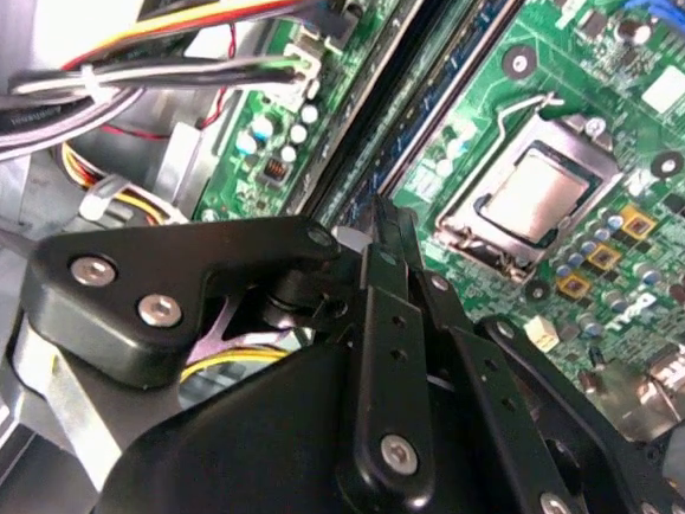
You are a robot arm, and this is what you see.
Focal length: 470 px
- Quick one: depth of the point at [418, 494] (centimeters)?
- 6.1cm
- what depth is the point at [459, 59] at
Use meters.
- 0.163m
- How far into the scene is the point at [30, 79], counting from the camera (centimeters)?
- 12.4cm
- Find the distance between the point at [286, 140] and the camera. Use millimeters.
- 180mm
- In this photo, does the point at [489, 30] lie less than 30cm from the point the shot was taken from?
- yes
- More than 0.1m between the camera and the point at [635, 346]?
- yes
